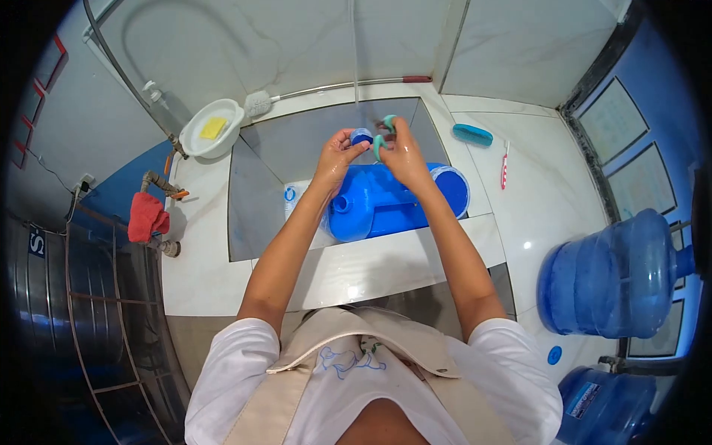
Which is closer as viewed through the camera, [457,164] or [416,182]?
[416,182]

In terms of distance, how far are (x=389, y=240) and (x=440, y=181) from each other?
6.70 inches

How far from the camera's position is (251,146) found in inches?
28.45

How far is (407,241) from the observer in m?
0.497

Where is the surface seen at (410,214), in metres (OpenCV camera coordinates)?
(0.122, -0.017, 0.505)

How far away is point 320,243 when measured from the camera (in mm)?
871

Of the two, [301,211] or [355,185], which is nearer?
[301,211]

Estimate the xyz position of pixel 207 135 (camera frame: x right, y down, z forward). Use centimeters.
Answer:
(-44.1, -25.7, 54.3)

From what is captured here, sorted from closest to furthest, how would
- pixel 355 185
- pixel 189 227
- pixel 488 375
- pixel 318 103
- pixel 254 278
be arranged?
pixel 488 375
pixel 254 278
pixel 355 185
pixel 189 227
pixel 318 103

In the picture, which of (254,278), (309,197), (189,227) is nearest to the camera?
(254,278)

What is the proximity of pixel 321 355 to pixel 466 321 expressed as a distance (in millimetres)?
219

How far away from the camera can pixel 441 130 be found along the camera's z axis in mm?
576

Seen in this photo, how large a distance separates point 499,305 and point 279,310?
13.17 inches

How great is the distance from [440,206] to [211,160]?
0.630 metres

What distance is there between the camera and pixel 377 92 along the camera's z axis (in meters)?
0.617

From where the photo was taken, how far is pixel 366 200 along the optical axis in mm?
435

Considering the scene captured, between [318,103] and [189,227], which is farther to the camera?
[318,103]

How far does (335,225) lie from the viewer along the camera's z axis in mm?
460

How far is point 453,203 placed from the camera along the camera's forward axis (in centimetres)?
47.9

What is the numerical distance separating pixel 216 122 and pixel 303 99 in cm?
27.7

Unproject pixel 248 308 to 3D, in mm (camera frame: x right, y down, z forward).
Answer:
(-157, 125, 293)

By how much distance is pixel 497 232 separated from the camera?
0.497 meters

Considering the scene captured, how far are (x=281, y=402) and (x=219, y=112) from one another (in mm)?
720
